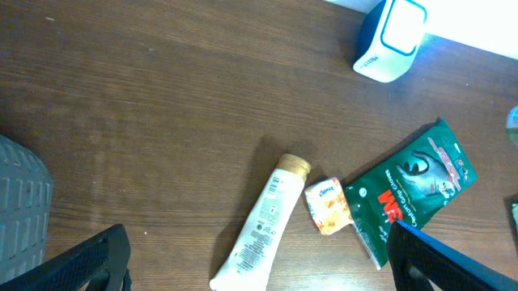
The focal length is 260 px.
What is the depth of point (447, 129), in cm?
52.1
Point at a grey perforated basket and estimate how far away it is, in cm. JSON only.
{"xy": [26, 181], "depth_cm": 22.3}
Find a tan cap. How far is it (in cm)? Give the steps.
Pixel: (292, 164)
Edge pixels: (279, 158), (309, 172)
Span in pixels = √((309 - 279)² + (172 - 158)²) = 33 px
True span ≈ 4.6 cm
Distance from the camera = focal length × true span / span in pixels = 260 × 4.6 / 33 = 36.2 cm
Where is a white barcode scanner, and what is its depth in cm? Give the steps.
Pixel: (392, 28)
Edge pixels: (362, 28), (417, 49)
Span in pixels = √((417 - 362)² + (49 - 28)²) = 59 px
True span ≈ 10.6 cm
Distance from the camera = focal length × true span / span in pixels = 260 × 10.6 / 59 = 46.7 cm
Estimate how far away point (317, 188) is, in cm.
40.0
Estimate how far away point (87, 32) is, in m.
0.353
